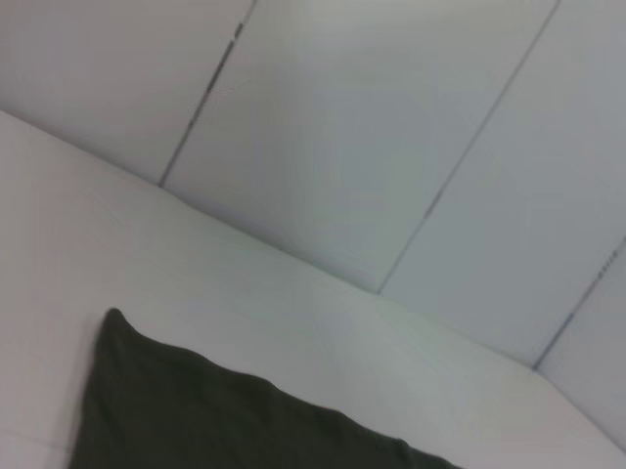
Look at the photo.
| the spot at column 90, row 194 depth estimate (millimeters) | 684 |
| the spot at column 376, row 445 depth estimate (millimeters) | 498 |
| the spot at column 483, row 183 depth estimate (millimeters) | 980 |
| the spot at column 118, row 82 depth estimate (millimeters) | 810 |
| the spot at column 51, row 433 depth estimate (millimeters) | 312 |
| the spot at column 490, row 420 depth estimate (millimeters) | 732 |
